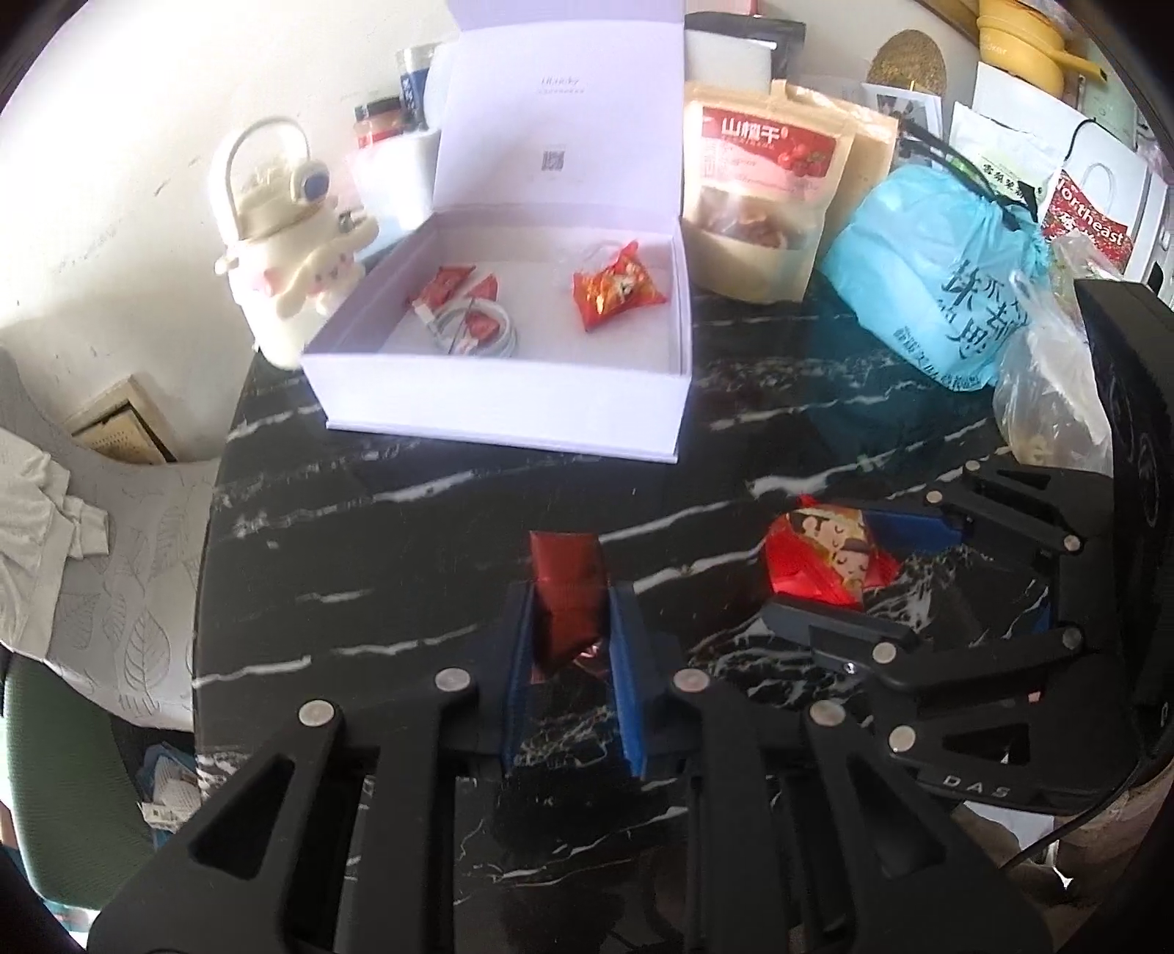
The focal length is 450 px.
To grasp the dark red snack packet @ (x=569, y=561), what opening width is needed? 1.7 cm
Which is the closer of the two, the light blue bag or the white box @ (x=527, y=91)? the light blue bag
Depth to the dark red snack packet @ (x=569, y=561), please. 11.2 cm
